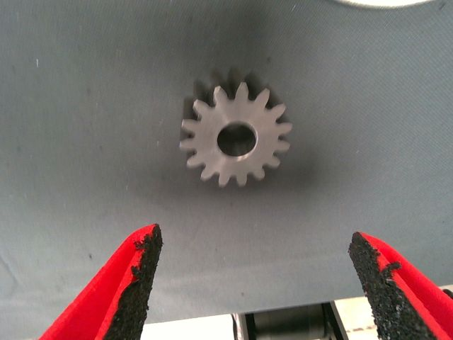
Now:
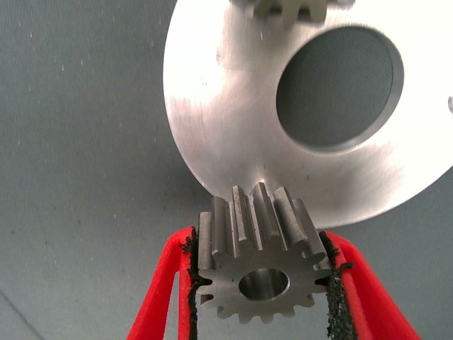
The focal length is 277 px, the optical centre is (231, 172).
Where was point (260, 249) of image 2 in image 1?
moved
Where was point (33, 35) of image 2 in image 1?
out of view
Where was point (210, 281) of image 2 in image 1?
on the gripper
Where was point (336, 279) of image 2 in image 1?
on the gripper
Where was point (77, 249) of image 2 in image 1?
[15, 42]
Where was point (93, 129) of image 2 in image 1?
out of view
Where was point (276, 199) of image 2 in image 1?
on the gripper
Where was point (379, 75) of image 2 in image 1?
out of view
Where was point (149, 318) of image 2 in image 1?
on the gripper
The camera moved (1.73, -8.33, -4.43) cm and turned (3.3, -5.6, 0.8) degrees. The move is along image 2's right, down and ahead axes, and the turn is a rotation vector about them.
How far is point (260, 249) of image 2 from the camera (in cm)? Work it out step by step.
Same point in image 1: it moved, so can't triangulate
Estimated depth ~ 7.5 cm
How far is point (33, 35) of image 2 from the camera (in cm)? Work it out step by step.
Same point in image 1: out of view, so can't triangulate
Estimated depth ~ 10.0 cm
